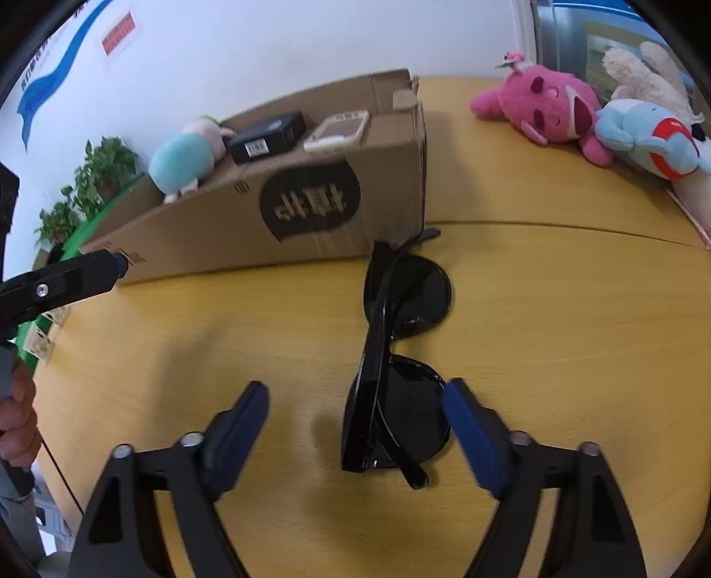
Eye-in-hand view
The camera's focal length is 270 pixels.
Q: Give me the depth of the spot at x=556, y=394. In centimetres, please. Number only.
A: 10.3
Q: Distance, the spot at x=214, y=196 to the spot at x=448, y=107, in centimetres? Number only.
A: 42.1
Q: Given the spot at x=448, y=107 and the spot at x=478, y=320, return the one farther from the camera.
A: spot at x=448, y=107
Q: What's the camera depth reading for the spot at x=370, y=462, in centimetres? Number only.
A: 10.5
